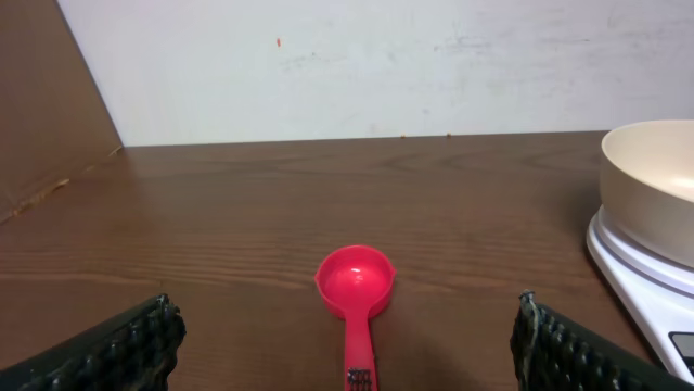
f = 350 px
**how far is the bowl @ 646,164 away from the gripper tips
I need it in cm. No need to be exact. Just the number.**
38

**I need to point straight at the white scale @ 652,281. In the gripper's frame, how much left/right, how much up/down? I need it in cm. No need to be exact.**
right 23, then down 10

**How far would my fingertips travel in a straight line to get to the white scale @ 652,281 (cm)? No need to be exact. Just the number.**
29

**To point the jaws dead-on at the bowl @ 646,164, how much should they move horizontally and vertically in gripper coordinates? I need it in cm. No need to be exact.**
right 28, then down 5

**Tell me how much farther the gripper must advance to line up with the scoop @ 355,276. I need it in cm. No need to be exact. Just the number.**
18

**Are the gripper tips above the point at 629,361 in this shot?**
yes

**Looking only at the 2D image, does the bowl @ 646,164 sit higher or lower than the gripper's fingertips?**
higher

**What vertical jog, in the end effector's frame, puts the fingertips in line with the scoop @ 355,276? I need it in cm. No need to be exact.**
down 13

